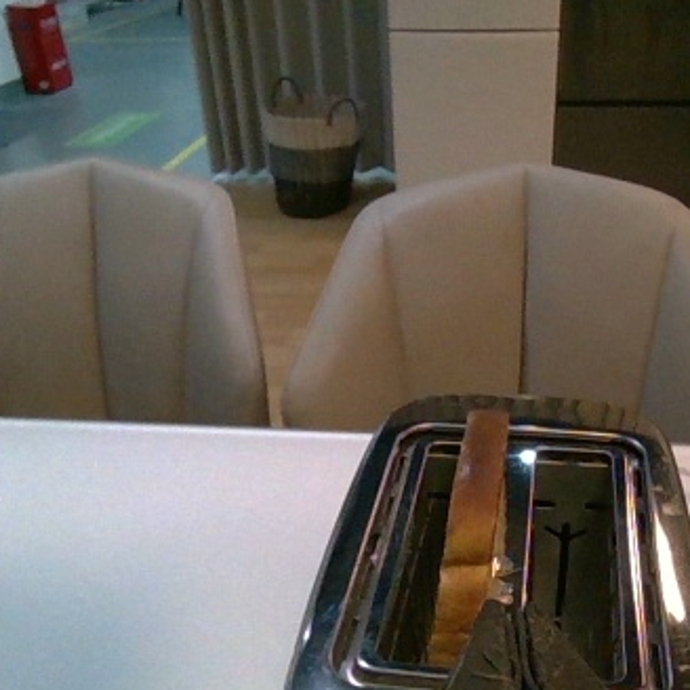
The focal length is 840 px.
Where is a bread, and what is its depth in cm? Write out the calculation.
Position in the image: (474, 495)
Edges: (446, 534), (502, 543)
Apparent size = sqrt((502 - 446)^2 + (543 - 534)^2) = 57 px
Real size: about 2.2 cm
Distance from the camera = focal length * real size / apparent size = 840 * 2.2 / 57 = 32.4 cm
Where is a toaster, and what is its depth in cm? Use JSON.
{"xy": [672, 621], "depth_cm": 31.5}
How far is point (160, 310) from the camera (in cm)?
94.6
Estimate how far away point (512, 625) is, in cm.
9.3
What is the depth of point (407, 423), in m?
0.435
